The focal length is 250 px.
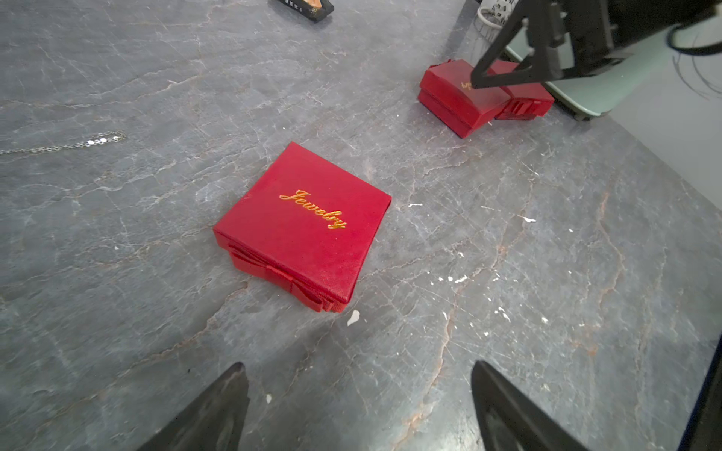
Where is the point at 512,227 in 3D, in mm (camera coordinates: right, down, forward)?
(157, 0, 259)

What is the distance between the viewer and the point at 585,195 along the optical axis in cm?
32.5

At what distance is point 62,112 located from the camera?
18.8 centimetres

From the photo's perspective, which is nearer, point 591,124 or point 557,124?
point 557,124

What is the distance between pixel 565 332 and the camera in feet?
0.697

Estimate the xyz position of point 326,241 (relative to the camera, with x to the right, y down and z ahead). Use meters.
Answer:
(-0.020, 0.008, 0.154)

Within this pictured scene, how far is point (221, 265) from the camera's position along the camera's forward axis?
166mm

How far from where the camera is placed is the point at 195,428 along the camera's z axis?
0.214 feet

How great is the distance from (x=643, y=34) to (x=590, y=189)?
19.8cm

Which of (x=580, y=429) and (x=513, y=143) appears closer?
(x=580, y=429)

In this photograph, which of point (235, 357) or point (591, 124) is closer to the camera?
point (235, 357)

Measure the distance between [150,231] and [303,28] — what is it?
0.316 metres

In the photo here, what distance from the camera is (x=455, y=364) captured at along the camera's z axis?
0.175 meters

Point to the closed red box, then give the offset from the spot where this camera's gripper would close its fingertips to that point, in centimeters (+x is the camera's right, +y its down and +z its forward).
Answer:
(303, 224), offset (-3.4, -5.2, 6.0)

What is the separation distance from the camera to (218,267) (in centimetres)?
16.5

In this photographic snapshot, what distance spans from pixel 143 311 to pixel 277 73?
0.814 feet

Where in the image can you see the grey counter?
(508, 273)

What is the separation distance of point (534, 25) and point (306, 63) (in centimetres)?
23.0

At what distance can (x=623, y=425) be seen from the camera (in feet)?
0.610
